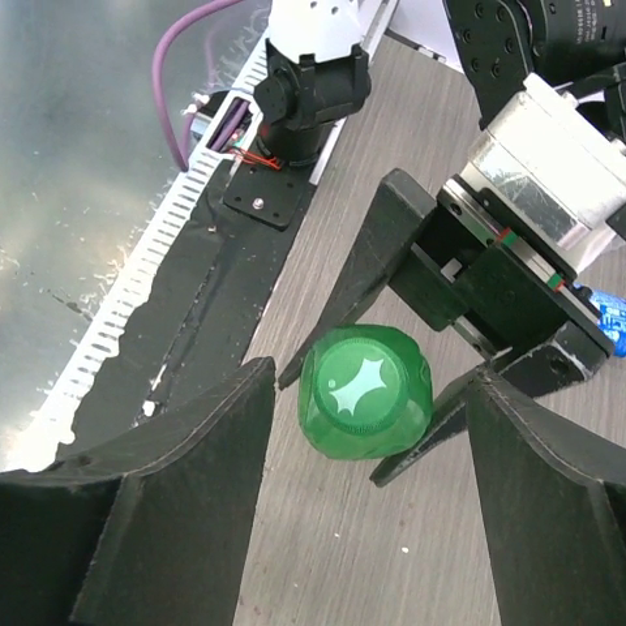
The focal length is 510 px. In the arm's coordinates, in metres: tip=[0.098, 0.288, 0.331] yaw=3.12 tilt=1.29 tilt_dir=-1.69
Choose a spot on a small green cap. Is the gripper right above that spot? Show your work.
Small green cap: at (359, 378)
Spot straight below the gripper: (360, 380)
Error right in the picture ≈ 0.000 m
Error up in the picture ≈ 0.001 m
Picture right, in the arm's axes = (cos(yaw), sin(yaw)) = (cos(3.12), sin(3.12)) = (-1.000, 0.022)
Picture up, in the arm's axes = (-sin(yaw), cos(yaw)) = (-0.022, -1.000)
Move = error right × picture right + error up × picture up = 0.000 × (-1.000, 0.022) + 0.001 × (-0.022, -1.000) = (0.000, -0.001) m
Target = tip + move = (0.098, 0.288) + (0.000, -0.001) = (0.098, 0.287) m
Distance to move = √(0.000² + (-0.001)²) = 0.001 m
Lined up (within 0.02 m)? 0.001 < 0.02, so yes
